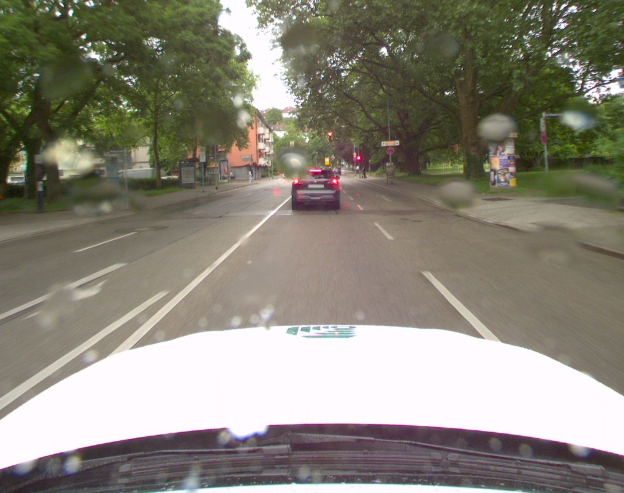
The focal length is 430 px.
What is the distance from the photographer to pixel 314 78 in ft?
126

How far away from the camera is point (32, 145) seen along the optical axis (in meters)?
23.6

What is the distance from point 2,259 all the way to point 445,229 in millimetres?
9670

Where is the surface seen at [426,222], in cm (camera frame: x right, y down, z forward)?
(319, -68, 1197)

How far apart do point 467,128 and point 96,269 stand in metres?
26.0

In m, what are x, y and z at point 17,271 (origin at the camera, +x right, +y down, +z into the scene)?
(-4.89, 0.38, 7.36)

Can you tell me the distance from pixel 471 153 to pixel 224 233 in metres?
22.0

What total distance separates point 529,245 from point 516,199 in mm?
9972

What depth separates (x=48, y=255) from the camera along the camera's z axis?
8822 mm

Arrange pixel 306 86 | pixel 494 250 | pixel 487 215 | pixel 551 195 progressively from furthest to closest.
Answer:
pixel 306 86
pixel 551 195
pixel 487 215
pixel 494 250

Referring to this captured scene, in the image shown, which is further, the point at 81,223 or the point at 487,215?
the point at 81,223

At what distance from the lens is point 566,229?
9.07m

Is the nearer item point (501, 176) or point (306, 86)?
point (501, 176)

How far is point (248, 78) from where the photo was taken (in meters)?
44.0

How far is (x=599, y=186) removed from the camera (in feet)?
59.8

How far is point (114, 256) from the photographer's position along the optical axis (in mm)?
8246

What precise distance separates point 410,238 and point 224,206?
1156 cm

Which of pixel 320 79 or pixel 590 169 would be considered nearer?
pixel 590 169

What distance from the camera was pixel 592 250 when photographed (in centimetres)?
755

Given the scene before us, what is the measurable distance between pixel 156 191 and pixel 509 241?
28.0 metres

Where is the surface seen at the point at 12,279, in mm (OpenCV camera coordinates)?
(-4617, 470, 6851)

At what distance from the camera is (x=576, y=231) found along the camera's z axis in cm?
870

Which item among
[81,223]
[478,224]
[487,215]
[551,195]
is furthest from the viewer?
[551,195]
